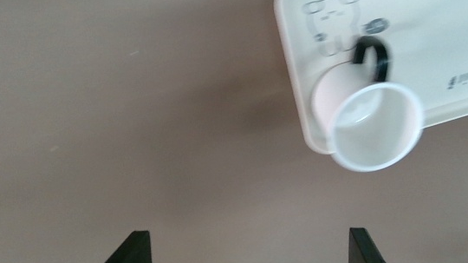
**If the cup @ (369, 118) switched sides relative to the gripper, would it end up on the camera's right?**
No

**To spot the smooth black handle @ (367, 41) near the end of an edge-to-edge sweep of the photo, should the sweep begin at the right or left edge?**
Left

